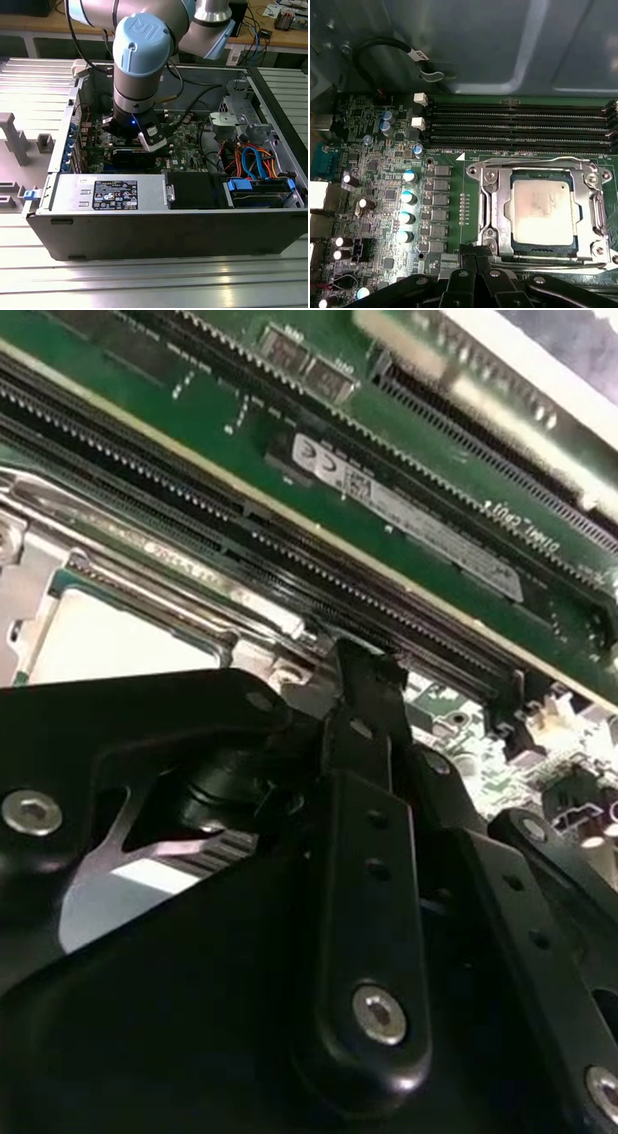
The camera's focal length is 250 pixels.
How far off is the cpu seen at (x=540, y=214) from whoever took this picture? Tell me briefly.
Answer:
16.6 centimeters from the camera.
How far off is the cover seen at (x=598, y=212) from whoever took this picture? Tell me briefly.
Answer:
16.7 centimeters from the camera.
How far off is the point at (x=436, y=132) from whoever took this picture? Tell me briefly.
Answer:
19.2 centimeters from the camera.
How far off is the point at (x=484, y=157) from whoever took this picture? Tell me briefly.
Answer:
18.8 centimeters from the camera.
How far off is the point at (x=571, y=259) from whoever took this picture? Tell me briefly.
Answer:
15.9 centimeters from the camera.
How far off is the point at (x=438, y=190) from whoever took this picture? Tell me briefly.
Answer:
17.6 centimeters from the camera.
